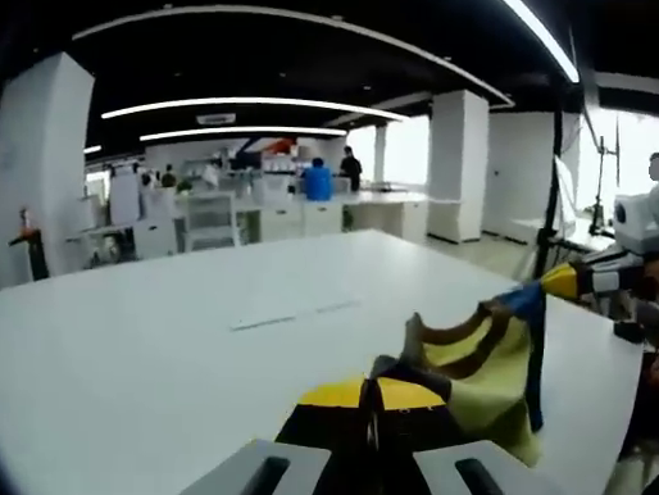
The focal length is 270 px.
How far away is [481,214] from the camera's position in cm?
402.2

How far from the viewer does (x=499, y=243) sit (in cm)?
396.0

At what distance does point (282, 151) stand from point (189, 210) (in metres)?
4.17

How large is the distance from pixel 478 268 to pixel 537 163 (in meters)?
4.12

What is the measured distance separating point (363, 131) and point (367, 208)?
11.425 ft

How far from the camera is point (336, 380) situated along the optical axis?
0.35 m

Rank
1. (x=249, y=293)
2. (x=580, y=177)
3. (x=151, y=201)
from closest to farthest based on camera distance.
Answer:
(x=249, y=293) < (x=151, y=201) < (x=580, y=177)

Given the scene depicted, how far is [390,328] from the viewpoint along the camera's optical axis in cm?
47.5

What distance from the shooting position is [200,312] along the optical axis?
538 mm

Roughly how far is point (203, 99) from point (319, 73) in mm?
2032

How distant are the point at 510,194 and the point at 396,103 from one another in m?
2.68

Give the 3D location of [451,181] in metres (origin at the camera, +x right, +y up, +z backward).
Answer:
(1.858, 1.051, -3.821)

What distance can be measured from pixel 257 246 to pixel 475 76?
3.80 m

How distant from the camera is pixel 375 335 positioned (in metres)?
0.46

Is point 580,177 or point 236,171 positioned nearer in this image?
point 580,177

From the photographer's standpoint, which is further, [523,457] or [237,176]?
[237,176]

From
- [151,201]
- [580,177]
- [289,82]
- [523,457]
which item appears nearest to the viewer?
[523,457]

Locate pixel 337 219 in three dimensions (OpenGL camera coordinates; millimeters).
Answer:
(79, 270, -2659)

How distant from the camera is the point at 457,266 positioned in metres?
0.79

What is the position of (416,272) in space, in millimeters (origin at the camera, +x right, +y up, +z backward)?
(248, -71, -753)

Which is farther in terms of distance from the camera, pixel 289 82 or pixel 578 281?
pixel 289 82

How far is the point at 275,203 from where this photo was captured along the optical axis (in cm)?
241.1

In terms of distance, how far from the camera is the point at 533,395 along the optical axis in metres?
0.22
